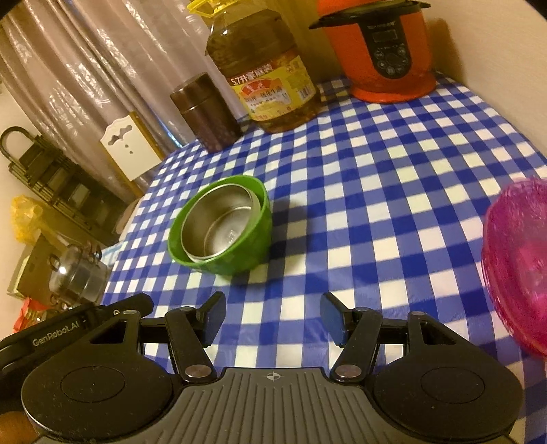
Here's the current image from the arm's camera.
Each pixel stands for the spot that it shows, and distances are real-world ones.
Straight-line distance, the point at (246, 63) to the point at (259, 348): 48 cm.
From the point at (160, 222) to the point at (200, 95) it is 31 cm.
The straight-line distance between the point at (349, 122) and the point at (331, 351) is 41 cm.
The camera sees the point at (160, 222) at a depth of 53 cm.
Comparing the point at (275, 260) with the point at (349, 122), the object at greater depth is the point at (349, 122).
The distance from the camera to the point at (200, 95) comes out to 51 cm.
